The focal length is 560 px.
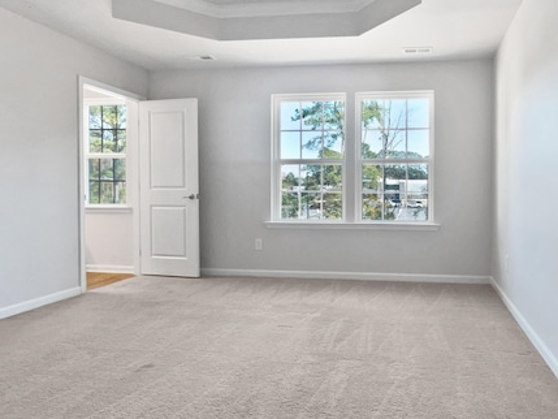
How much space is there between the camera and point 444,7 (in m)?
4.26

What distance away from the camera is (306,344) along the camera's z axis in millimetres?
3476

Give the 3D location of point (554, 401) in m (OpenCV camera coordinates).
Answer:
(1.26, 0.87, 2.48)

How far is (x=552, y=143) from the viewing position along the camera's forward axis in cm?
310

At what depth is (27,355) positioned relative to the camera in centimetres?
321

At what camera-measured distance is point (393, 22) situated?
4.64 meters

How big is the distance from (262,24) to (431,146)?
2251 millimetres

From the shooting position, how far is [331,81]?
6.22 meters

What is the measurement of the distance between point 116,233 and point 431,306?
4.07m

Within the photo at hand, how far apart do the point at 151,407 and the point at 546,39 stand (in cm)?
294

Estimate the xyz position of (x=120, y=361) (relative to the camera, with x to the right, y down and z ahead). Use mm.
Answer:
(-904, 864, 3121)

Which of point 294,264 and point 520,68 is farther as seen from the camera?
point 294,264

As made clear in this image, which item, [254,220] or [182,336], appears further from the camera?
[254,220]

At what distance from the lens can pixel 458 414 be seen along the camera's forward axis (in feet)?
7.64

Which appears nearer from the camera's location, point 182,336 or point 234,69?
point 182,336

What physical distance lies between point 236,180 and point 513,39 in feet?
10.5

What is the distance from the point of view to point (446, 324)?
4.00 metres

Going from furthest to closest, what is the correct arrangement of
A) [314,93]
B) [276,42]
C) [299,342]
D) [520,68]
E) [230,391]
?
[314,93], [276,42], [520,68], [299,342], [230,391]

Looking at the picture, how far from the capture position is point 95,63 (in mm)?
5555

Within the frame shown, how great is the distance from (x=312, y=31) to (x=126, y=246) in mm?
3523

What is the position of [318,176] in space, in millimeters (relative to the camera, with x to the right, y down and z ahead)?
(445, -374, 6359)

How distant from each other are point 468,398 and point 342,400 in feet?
1.91

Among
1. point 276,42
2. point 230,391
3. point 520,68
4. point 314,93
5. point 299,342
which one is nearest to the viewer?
point 230,391
